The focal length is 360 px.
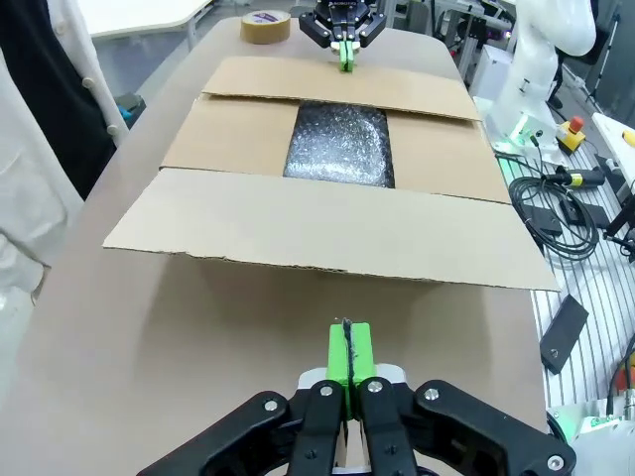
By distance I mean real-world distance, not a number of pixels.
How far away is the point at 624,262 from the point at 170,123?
981mm

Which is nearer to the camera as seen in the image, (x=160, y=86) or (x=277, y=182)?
(x=277, y=182)

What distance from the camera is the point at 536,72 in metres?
0.633

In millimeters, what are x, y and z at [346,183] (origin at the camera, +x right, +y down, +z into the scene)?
(28, -52, 318)

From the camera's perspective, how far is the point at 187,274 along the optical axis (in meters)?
0.377

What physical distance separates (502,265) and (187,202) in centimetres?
24.8

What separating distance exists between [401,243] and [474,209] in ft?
0.339

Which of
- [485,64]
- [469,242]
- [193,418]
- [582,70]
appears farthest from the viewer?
[582,70]

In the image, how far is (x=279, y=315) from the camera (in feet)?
1.169

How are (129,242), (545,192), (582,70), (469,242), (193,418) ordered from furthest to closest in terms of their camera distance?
(582,70) → (545,192) → (193,418) → (469,242) → (129,242)

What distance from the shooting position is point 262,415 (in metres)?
0.093

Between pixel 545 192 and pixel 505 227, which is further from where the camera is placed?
pixel 545 192

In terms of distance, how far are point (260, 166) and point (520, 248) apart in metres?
0.243

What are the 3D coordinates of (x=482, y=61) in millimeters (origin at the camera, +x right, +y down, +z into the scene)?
(1010, -1084, 1810)

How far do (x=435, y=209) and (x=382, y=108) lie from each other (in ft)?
0.542

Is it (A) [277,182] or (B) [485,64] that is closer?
(A) [277,182]

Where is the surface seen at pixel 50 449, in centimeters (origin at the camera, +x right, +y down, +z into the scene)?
(-26.9, 21.1, 24.6)

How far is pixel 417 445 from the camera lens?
9.7 cm

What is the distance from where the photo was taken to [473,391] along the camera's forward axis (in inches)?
12.44

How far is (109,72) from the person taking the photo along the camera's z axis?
2.349 metres

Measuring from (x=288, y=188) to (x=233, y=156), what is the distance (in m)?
0.078

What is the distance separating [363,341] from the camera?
0.430ft

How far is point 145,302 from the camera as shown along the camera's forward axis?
13.90 inches
